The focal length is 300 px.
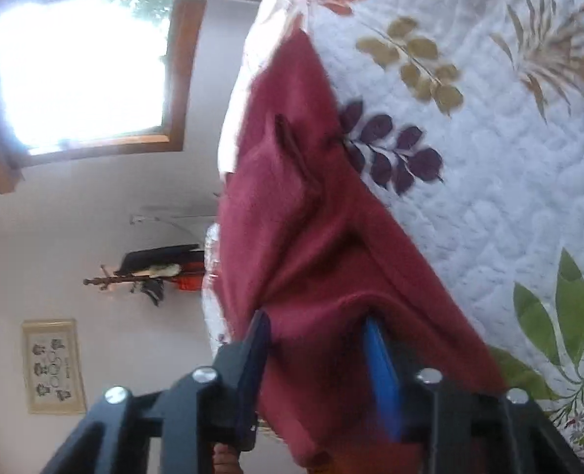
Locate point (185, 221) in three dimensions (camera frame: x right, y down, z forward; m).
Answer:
(-1.117, -0.169, 3.038)

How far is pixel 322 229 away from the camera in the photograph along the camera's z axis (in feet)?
0.620

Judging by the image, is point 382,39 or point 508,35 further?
point 382,39

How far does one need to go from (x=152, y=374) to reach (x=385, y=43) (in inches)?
110.27

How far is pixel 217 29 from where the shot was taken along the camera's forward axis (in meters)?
1.532

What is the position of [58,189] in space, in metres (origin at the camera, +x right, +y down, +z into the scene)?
(-2.229, -0.464, 2.224)

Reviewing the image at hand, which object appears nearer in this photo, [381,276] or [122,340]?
[381,276]

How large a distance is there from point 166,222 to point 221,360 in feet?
10.276

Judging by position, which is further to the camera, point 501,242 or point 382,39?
point 382,39

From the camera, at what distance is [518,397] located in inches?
2.30

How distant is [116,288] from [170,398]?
9.564 ft

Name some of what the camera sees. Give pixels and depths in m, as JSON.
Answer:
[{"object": "bedspread", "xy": [534, 146], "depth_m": 0.121}, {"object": "coat rack", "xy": [152, 273], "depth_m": 2.330}]

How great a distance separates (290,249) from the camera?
0.700ft

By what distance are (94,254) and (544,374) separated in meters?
3.171

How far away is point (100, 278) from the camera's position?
2.232 meters

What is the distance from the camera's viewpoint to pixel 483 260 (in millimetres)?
133

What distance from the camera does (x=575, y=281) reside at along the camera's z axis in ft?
0.318

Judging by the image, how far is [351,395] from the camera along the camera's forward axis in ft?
0.433
